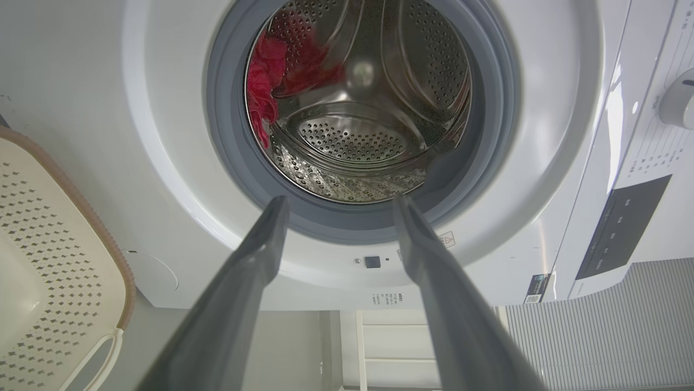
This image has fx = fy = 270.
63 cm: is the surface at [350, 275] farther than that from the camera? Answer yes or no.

No.

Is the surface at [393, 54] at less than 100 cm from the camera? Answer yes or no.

Yes.

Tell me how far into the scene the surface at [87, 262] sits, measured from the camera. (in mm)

355 mm.

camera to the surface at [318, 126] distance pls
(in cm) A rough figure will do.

73 cm.

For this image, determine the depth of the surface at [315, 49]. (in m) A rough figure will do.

0.63 m.

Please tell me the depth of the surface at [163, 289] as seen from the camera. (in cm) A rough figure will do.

49 cm.

